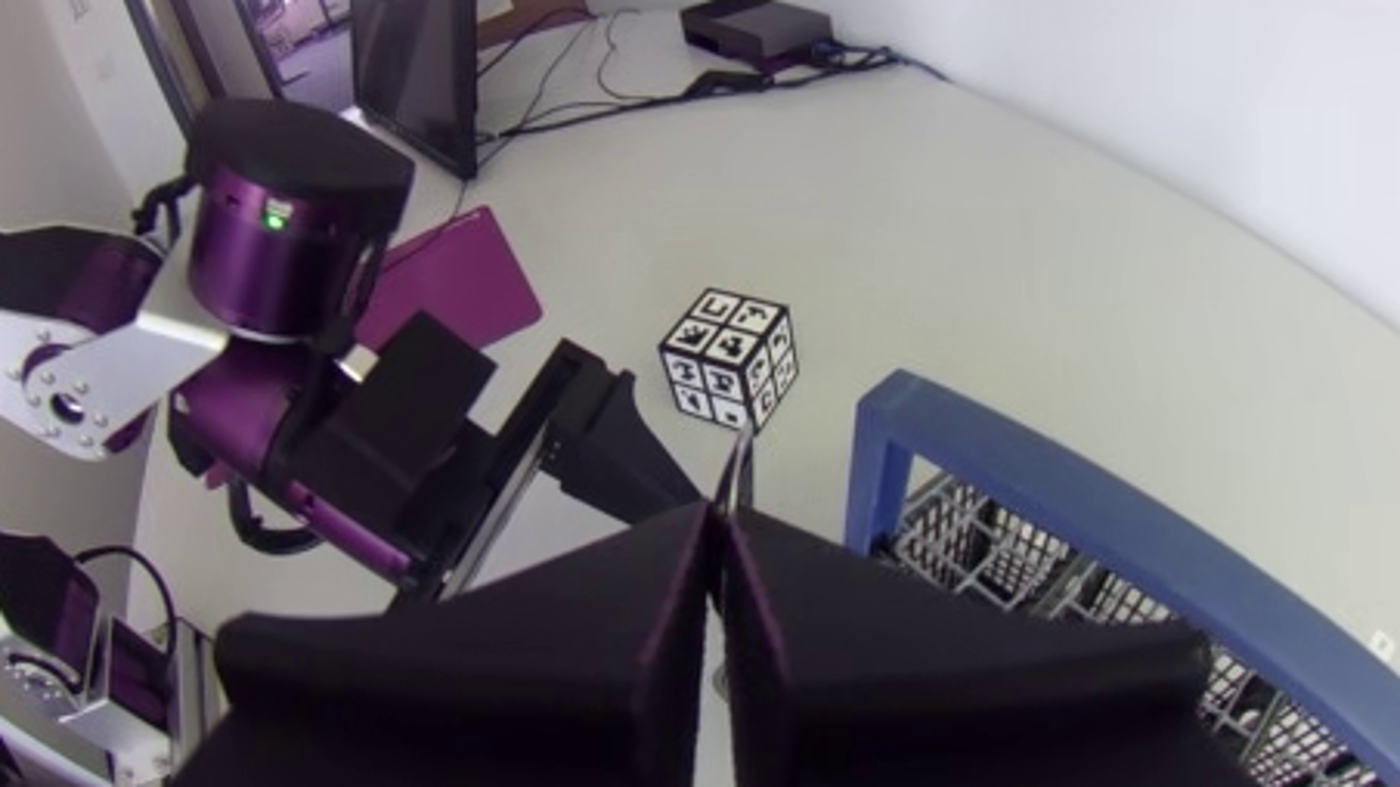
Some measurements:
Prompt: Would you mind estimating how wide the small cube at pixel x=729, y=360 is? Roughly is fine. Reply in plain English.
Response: That'd be about 9 centimeters.

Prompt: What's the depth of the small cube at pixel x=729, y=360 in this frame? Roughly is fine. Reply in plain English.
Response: I'd say 41 centimeters.

